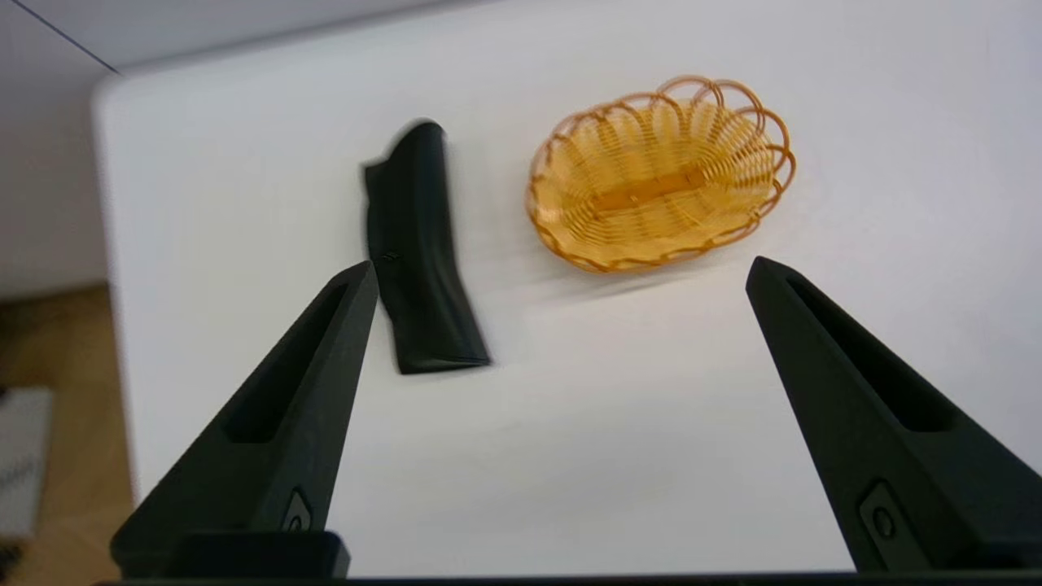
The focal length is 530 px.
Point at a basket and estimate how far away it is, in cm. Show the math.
Pixel: (656, 185)
Endpoints: (631, 94), (688, 258)
Apparent size = sqrt((688 - 631)^2 + (258 - 94)^2) = 174 px
Physical size: about 12.2 cm
Distance from the camera = focal length * physical size / apparent size = 530 * 12.2 / 174 = 37.2 cm
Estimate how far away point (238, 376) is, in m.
0.389
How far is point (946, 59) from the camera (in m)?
0.414
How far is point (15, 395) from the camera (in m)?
1.038
